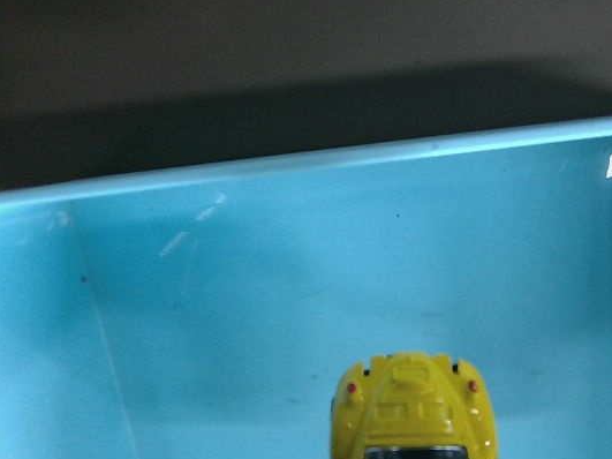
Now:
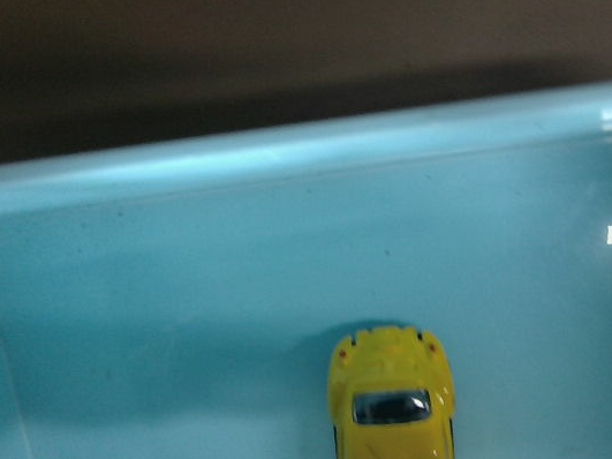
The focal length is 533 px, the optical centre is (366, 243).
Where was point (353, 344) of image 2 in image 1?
moved
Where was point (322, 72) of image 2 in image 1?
[348, 67]
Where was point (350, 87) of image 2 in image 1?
[372, 80]
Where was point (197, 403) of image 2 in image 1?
[244, 332]
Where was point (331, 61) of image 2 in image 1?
[356, 58]
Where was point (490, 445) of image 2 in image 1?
hidden
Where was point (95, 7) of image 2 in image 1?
[156, 7]
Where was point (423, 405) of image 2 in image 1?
moved
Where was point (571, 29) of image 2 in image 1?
[558, 34]
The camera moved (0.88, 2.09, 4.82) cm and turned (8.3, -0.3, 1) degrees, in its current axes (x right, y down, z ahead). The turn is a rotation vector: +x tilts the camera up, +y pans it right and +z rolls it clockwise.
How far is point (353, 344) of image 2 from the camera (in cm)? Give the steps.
Match in image 1: it moved, so can't triangulate
Depth ≈ 19.9 cm
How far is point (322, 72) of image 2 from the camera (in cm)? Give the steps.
Match in image 1: (348, 67)
Lens distortion: small
With the camera's turn undone = (348, 67) rotated by (-8.3, 0.3, -1) degrees = (349, 150)
Parallax in y = 150 - 72 = 78 px
Pixels from centre = 150 - 243 = -93 px
Depth = (focal length * move down - pixels from centre * move ahead) / parallax = (533 * 2.09 - (-93) * 4.82) / 78 = (1113.97 - (-448.26)) / 78 = 1562.23 / 78 = 20.0 cm
